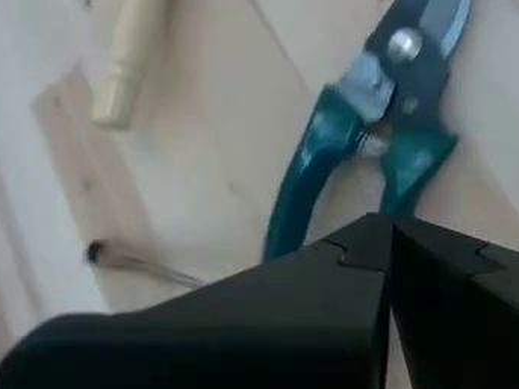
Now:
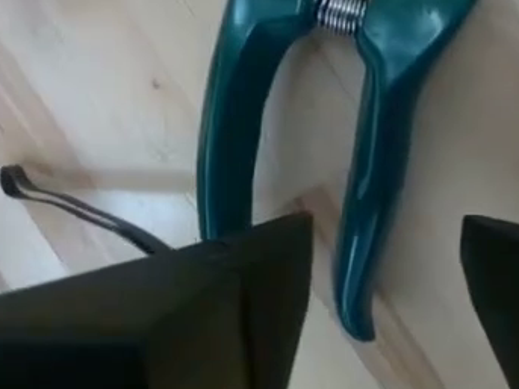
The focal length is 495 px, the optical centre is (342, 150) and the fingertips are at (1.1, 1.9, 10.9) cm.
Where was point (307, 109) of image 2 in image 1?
[341, 209]
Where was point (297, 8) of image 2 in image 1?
[345, 143]
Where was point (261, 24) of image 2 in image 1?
[323, 149]
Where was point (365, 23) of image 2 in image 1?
[387, 155]
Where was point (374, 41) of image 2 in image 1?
[391, 167]
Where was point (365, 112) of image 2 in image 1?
[383, 209]
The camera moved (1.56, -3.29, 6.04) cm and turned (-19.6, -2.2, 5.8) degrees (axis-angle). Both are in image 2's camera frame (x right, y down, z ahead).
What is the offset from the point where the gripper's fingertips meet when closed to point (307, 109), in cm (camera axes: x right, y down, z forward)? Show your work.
In image 1: (341, 209)
Lens distortion: small
With the camera's turn undone = (341, 209) rotated by (19.6, 2.2, -5.8) degrees = (358, 37)
Parallax in y = 37 - 109 = -72 px
Pixels from centre = 37 - 150 = -113 px
Depth = (focal length * move down - pixels from centre * move ahead) / parallax = (495 * (-3.29) - (-113) * 6.04) / (-72) = (-1628.55 - (-682.52)) / (-72) = -946.03 / (-72) = 13.1 cm
Right of the camera = (x - centre x) * depth / focal length = (307 - 342) * 13.1 / 495 = -0.9 cm
Down from the camera = (y - centre y) * depth / focal length = (109 - 150) * 13.1 / 495 = -1.1 cm
From the fingertips = (right, down, depth) - fingertips = (-0.9, -1.1, 13.1) - (1.1, 1.9, 10.9) = (-2.0, -3.0, 2.2) cm
Is that point where the fingertips would close? no
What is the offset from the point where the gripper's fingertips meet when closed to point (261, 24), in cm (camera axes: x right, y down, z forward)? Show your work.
In image 1: (323, 149)
Lens distortion: small
With the camera's turn undone = (323, 149) rotated by (19.6, 2.2, -5.8) degrees = (333, -26)
Parallax in x = 333 - 261 = 72 px
Pixels from centre = 333 - 342 = -9 px
Depth = (focal length * move right - pixels from centre * move ahead) / parallax = (495 * 1.56 - (-9) * 6.04) / 72 = (772.2 - (-54.36)) / 72 = 826.56 / 72 = 11.5 cm
Right of the camera = (x - centre x) * depth / focal length = (261 - 342) * 11.5 / 495 = -1.9 cm
Down from the camera = (y - centre y) * depth / focal length = (24 - 150) * 11.5 / 495 = -2.9 cm
From the fingertips = (right, down, depth) - fingertips = (-1.9, -2.9, 11.5) - (1.1, 1.9, 10.9) = (-3.0, -4.8, 0.6) cm
Is that point where the fingertips would close? no
